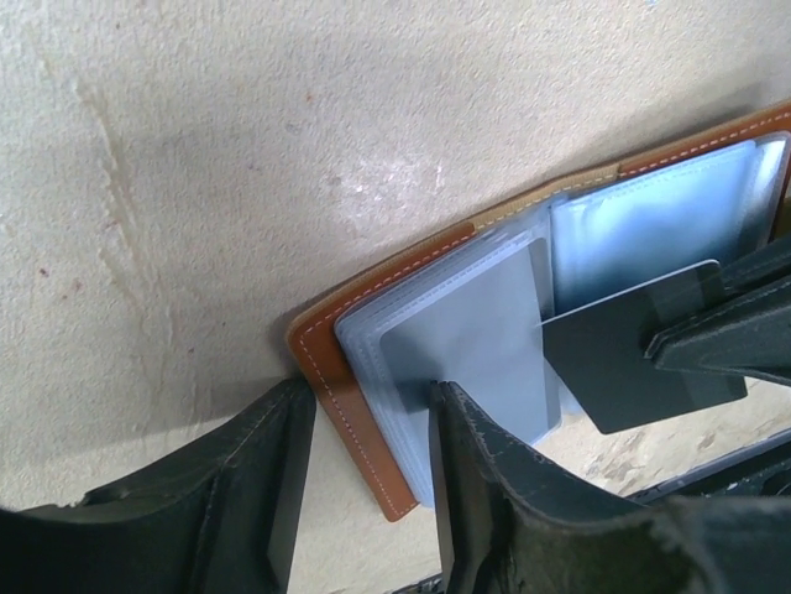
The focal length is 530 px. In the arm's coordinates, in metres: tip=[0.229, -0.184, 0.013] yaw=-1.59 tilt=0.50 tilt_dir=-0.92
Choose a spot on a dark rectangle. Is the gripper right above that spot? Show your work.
Dark rectangle: at (635, 359)
Going straight down, the gripper lands at: (367, 388)
Error right in the picture ≈ 0.085 m
Error up in the picture ≈ -0.004 m
Picture right, in the arm's axes = (cos(yaw), sin(yaw)) = (cos(-1.59), sin(-1.59)) = (-0.019, -1.000)
Picture up, in the arm's axes = (-sin(yaw), cos(yaw)) = (1.000, -0.019)
Move = error right × picture right + error up × picture up = 0.085 × (-0.019, -1.000) + (-0.004) × (1.000, -0.019) = (-0.006, -0.085) m
New position = tip + move = (0.229, -0.184) + (-0.006, -0.085) = (0.223, -0.269) m
Distance to move = √((-0.006)² + (-0.085)²) = 0.085 m
Lined up (within 0.02 m)? 0.085 ≥ 0.02, so no
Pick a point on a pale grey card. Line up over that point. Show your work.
Pale grey card: at (475, 327)
Going straight down, the gripper lands at: (367, 388)
Error right in the picture ≈ 0.032 m
Error up in the picture ≈ 0.014 m
Picture right, in the arm's axes = (cos(yaw), sin(yaw)) = (cos(-1.59), sin(-1.59)) = (-0.019, -1.000)
Picture up, in the arm's axes = (-sin(yaw), cos(yaw)) = (1.000, -0.019)
Move = error right × picture right + error up × picture up = 0.032 × (-0.019, -1.000) + 0.014 × (1.000, -0.019) = (0.013, -0.032) m
New position = tip + move = (0.229, -0.184) + (0.013, -0.032) = (0.242, -0.216) m
Distance to move = √(0.013² + (-0.032)²) = 0.035 m
Already lined up (within 0.02 m)? 0.035 ≥ 0.02, so no
